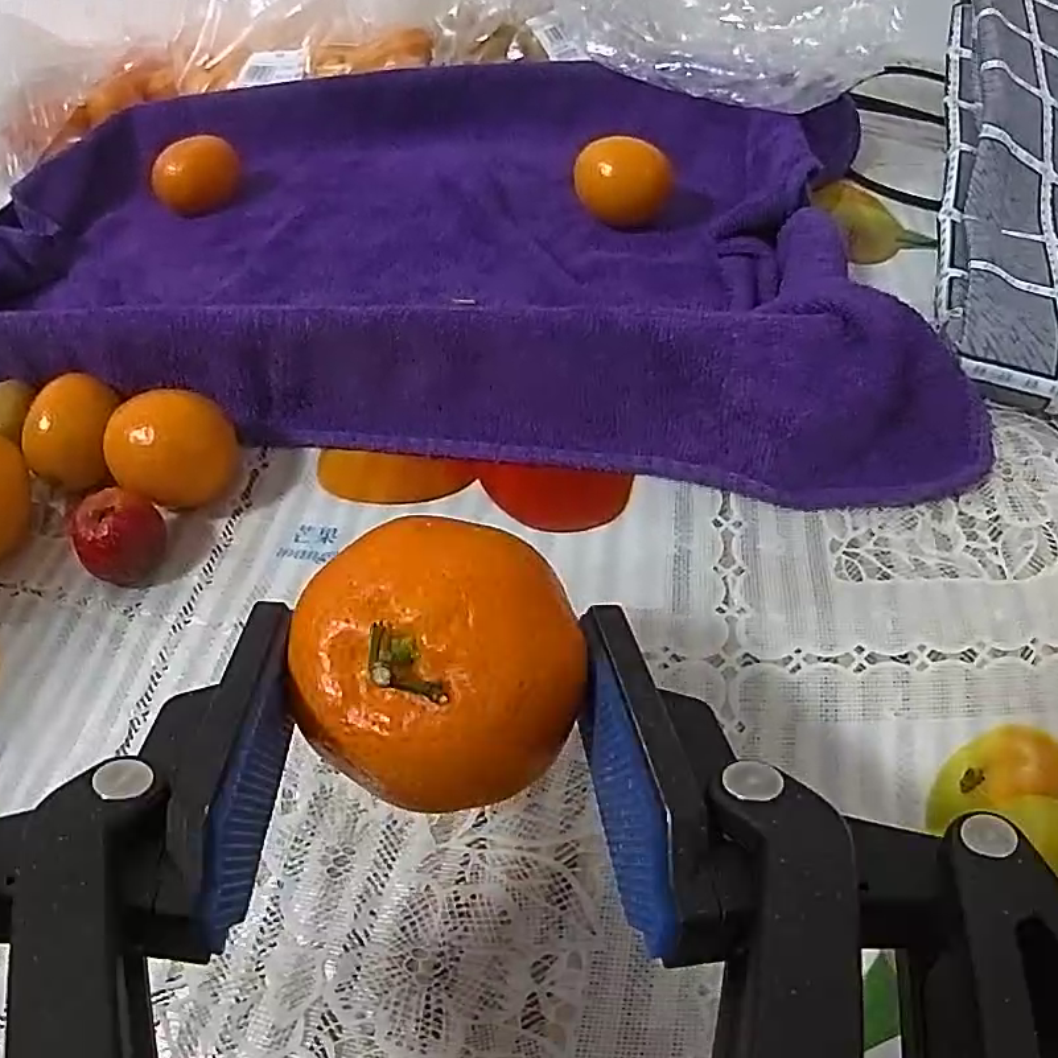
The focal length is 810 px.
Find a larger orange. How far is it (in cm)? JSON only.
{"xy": [439, 666], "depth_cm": 9.8}
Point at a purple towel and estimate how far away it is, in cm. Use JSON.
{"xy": [410, 279], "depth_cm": 27.2}
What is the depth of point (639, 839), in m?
0.077
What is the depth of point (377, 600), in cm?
10.5
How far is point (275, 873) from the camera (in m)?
0.130
